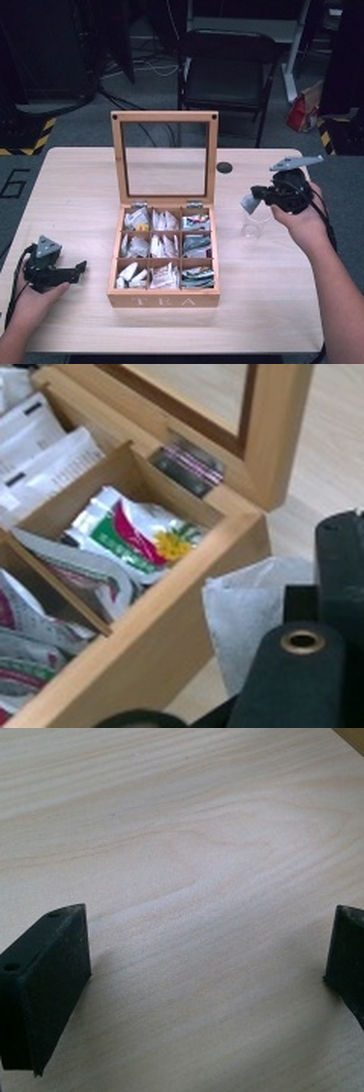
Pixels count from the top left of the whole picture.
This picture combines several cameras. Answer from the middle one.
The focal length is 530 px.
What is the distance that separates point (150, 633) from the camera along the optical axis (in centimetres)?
21.9

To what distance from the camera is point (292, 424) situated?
0.676ft

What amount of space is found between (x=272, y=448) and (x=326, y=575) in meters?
0.135

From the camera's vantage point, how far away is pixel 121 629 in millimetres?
217

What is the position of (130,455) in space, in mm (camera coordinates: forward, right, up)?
(273, -24, 45)

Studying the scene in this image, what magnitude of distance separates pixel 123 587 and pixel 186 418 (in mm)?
84

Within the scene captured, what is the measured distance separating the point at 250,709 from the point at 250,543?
179mm

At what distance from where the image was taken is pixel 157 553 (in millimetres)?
251

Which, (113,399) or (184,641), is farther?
(113,399)

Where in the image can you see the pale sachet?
(248, 604)

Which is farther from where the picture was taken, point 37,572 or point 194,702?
point 194,702

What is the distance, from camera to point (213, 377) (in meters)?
0.230

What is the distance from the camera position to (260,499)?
232mm

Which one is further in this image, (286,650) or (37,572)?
(37,572)

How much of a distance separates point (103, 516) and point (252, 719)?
0.214 meters

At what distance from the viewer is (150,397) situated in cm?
26.7

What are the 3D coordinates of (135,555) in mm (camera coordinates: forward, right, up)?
(254, -20, -4)

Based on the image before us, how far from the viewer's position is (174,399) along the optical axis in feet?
0.842
